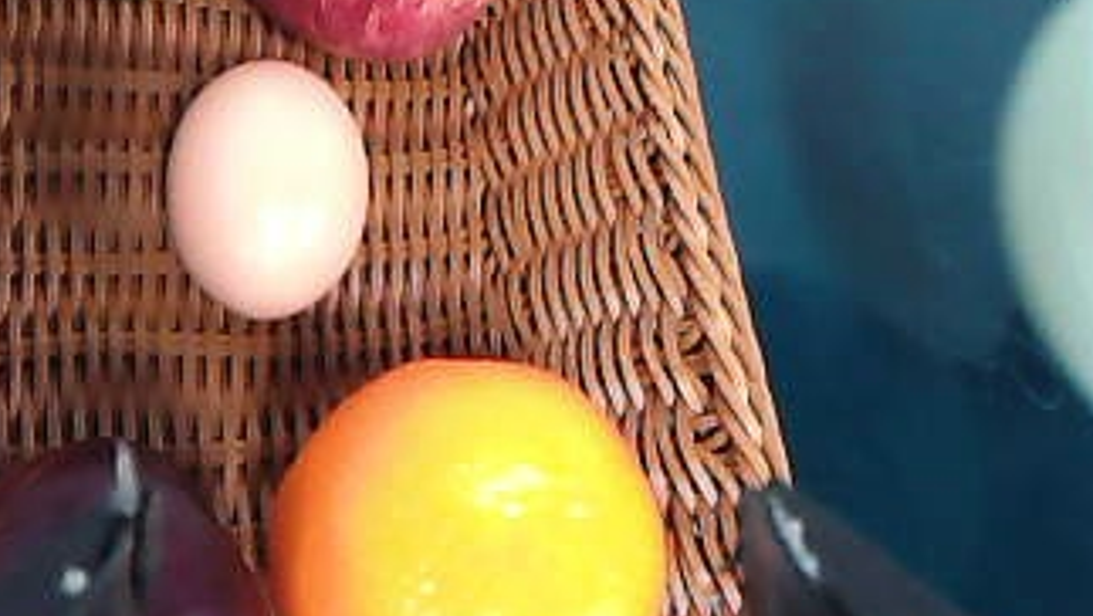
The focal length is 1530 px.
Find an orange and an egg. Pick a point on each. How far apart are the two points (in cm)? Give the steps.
Orange: at (468, 546), depth ≈ 28.0 cm
Egg: at (265, 174), depth ≈ 32.3 cm
Offset in the image plane ≈ 8.0 cm
Depth offset = 32.3 - 28.0 = 4.3 cm
Straight-line distance = √(offset in the image plane² + depth offset²) = √(8.0² + 4.3²) = 9.1 cm
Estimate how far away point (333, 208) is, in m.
0.326
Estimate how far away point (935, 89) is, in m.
0.457
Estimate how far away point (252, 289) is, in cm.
31.9
